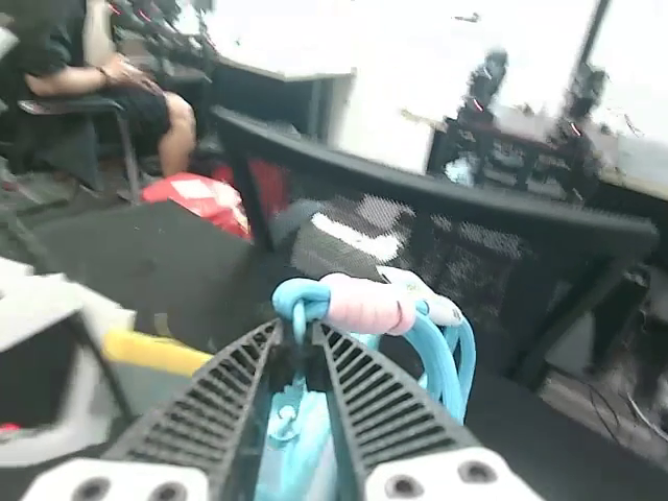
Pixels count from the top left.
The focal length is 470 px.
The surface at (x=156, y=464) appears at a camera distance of 7.9 cm.
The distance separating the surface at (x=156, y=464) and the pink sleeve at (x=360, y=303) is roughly 8.2 cm.
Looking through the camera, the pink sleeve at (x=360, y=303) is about 14.9 cm away.
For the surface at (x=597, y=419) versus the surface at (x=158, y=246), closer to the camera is the surface at (x=158, y=246).
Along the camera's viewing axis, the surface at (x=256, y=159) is 54.9 cm out.
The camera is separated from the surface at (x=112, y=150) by 168.7 cm.
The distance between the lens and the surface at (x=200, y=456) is 8.4 cm.
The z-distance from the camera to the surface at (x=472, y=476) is 7.7 cm.
